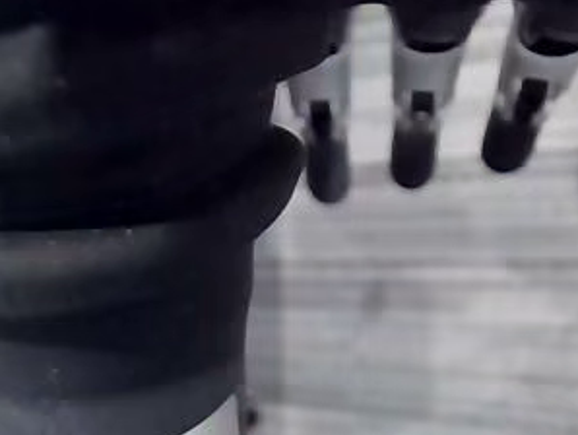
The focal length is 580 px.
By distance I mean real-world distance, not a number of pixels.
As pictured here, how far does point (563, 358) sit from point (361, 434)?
0.231 metres

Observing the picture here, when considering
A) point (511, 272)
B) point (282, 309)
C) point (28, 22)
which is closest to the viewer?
point (28, 22)

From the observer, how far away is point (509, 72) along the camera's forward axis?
0.133 metres

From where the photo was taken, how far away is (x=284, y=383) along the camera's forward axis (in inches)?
26.35

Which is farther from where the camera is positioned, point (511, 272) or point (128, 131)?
point (511, 272)

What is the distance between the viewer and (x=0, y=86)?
0.052 m

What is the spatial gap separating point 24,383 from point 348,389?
1.936 ft

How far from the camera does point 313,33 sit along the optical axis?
6.6cm

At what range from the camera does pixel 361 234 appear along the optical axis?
2.020 ft

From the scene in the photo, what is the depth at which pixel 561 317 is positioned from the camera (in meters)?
0.510

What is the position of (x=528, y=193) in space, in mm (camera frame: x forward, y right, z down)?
(525, 223, -23)

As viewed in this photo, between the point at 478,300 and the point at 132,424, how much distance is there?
0.522 meters

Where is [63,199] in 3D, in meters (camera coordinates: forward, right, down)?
(0.060, -0.022, -0.002)

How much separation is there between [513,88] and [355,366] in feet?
1.701

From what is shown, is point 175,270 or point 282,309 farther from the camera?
point 282,309

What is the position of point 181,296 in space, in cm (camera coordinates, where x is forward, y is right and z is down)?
(6.8, -1.2, 0.9)

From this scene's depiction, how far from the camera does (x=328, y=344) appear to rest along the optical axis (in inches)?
25.10

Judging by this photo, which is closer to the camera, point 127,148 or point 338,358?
point 127,148

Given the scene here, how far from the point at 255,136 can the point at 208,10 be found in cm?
1.8

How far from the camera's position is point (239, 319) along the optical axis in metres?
0.080

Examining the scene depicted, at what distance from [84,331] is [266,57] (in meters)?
0.035

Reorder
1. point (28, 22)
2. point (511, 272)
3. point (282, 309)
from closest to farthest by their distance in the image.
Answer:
point (28, 22) → point (511, 272) → point (282, 309)

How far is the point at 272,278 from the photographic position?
0.677 m
